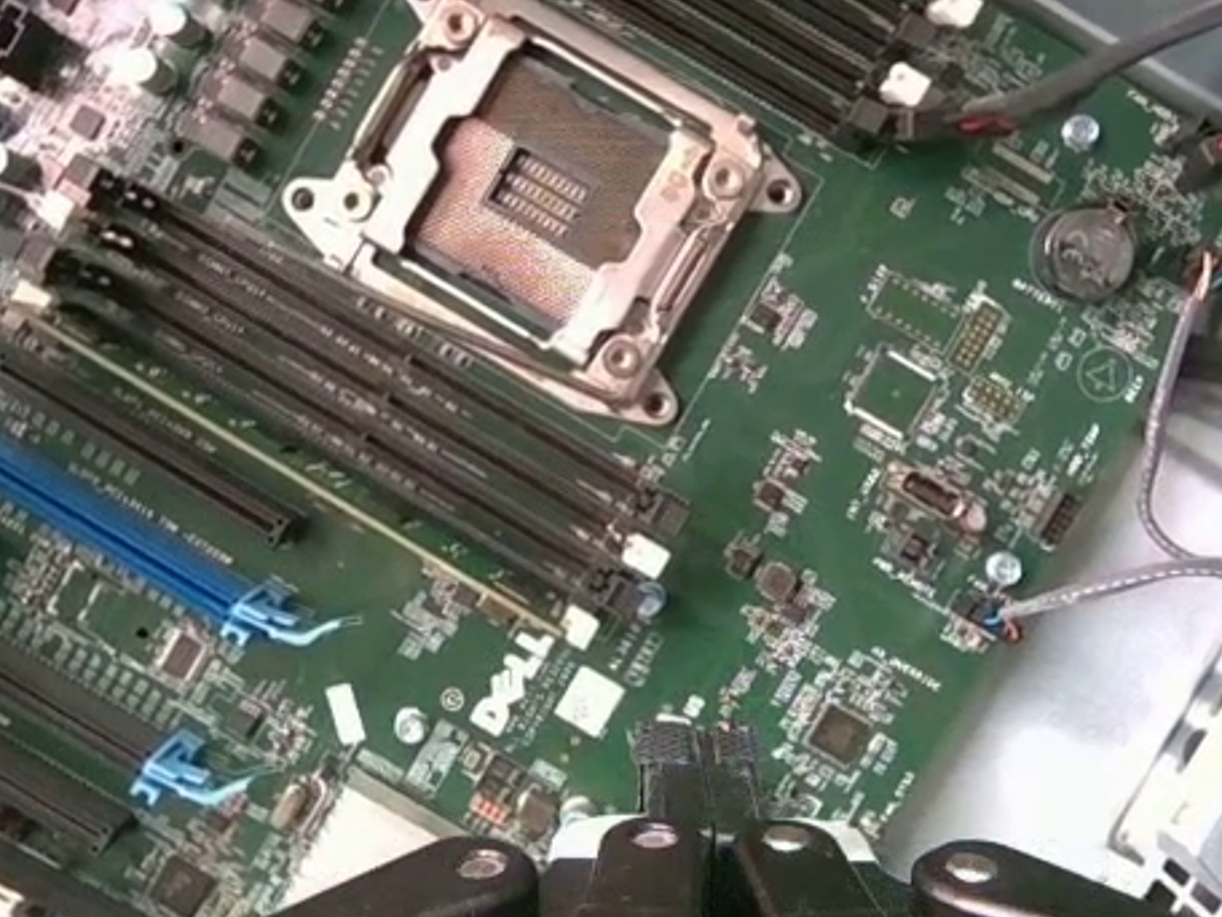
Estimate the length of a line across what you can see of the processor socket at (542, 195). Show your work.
Real size ≈ 8.6 cm
Endpoints: (376, 100), (701, 287)
Size in pixels = sqrt((701 - 376)^2 + (287 - 100)^2) = 375 px
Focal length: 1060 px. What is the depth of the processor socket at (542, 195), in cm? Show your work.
Depth = focal length * real size / size in pixels = 1060 * 8.6 / 375 = 24.3 cm
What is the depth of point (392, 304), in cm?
23.0
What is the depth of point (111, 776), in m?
0.25
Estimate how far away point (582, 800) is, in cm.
24.6
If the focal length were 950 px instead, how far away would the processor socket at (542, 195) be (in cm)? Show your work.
Depth = focal length * real size / size in pixels = 950 * 8.6 / 375 = 21.8 cm
